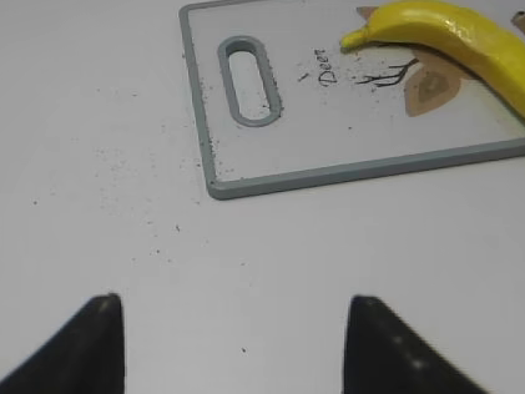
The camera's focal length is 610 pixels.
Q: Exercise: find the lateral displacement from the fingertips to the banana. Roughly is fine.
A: 177 millimetres right
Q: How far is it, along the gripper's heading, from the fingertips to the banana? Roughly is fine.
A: roughly 377 millimetres
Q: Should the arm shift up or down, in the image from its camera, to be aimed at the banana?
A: up
